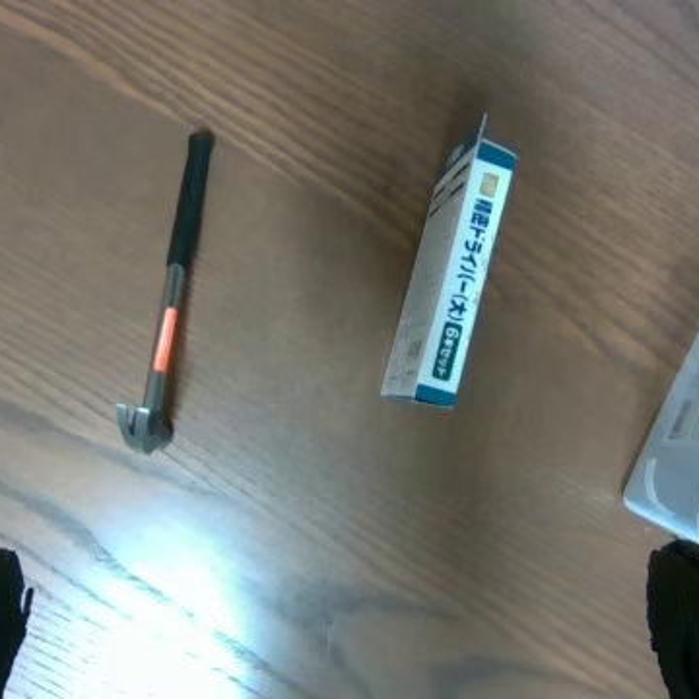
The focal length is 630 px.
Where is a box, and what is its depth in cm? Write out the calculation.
Location: (474, 183)
Edge pixels: (416, 400), (485, 139)
Apparent size = sqrt((485 - 416)^2 + (400 - 139)^2) = 270 px
Real size ≈ 13.4 cm
Depth = focal length * real size / apparent size = 630 * 13.4 / 270 = 31.3 cm
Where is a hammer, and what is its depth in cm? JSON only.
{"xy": [146, 428], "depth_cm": 31.0}
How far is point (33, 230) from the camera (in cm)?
36.4
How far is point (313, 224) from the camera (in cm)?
38.1
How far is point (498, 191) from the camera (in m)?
0.312
